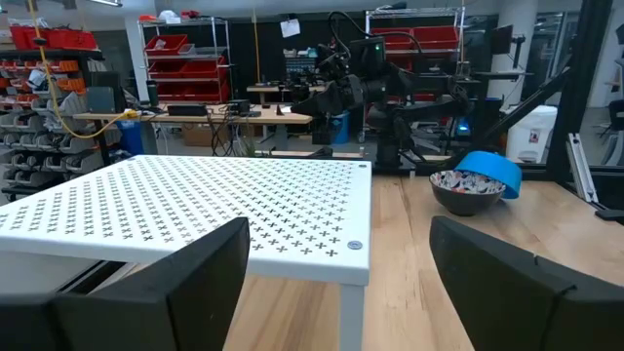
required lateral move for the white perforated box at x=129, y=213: left
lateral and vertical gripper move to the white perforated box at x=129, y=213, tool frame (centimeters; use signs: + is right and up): [-16.3, -5.9]
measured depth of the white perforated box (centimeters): 25.7
